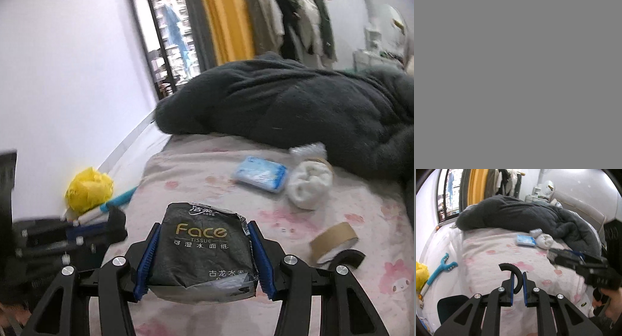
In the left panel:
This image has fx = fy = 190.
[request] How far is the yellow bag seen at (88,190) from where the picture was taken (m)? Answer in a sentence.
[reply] From the lens, the yellow bag seen at (88,190) is about 0.917 meters away.
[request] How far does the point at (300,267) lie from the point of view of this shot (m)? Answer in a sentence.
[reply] Looking through the camera, the point at (300,267) is about 0.065 meters away.
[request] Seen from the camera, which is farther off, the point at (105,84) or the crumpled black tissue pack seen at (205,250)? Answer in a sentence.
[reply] Measured from the camera, the farther of the point at (105,84) and the crumpled black tissue pack seen at (205,250) is the point at (105,84).
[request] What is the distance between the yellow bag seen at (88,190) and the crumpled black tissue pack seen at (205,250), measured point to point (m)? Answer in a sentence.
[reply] The direct distance between the yellow bag seen at (88,190) and the crumpled black tissue pack seen at (205,250) works out to 1.083 meters.
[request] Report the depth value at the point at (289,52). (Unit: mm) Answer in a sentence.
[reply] The range from the camera to the point at (289,52) is 1407 millimeters.
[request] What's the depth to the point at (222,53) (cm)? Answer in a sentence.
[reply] The camera sees the point at (222,53) at a depth of 163.7 centimeters.
